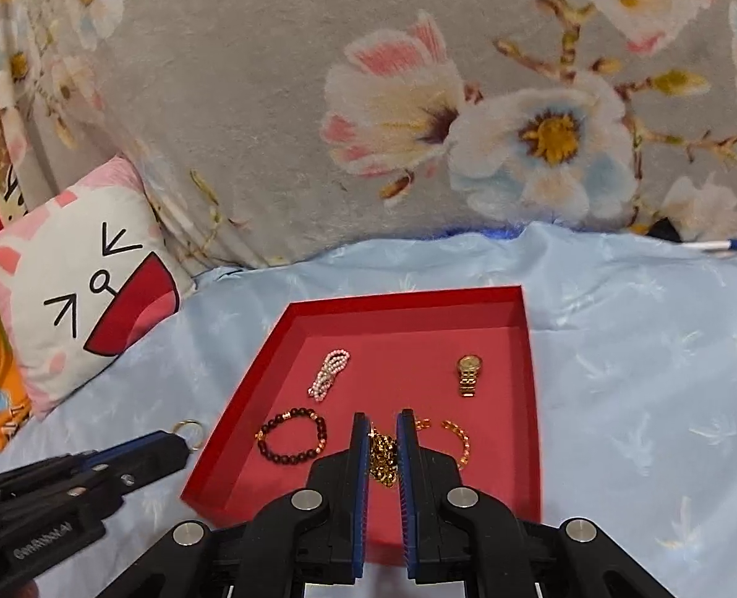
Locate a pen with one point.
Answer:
(716, 244)

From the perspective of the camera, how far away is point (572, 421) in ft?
0.823

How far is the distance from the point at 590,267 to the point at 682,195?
16.9 centimetres

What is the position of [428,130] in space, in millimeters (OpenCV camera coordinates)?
(64, -189, 395)

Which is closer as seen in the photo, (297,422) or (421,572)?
(421,572)

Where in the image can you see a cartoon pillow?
[85, 280]

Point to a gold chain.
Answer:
(383,459)

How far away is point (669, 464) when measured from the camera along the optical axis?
192 millimetres

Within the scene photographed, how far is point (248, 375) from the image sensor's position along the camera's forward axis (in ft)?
1.071

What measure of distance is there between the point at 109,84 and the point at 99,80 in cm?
2.5

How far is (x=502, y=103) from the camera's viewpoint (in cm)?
34.4

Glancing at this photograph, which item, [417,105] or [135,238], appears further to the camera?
[135,238]

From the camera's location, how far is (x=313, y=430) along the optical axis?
31.4cm

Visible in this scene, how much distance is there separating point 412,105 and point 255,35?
19.9cm

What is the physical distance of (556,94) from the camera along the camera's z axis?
0.314 m

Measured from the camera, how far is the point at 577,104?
314 millimetres

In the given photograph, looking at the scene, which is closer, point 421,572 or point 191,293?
point 421,572

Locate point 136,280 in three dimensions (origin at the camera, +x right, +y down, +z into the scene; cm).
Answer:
(-36.2, -3.6, 52.1)

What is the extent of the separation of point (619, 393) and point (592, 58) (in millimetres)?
314

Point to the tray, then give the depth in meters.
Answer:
(413, 299), 0.367 meters

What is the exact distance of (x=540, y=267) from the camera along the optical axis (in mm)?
366
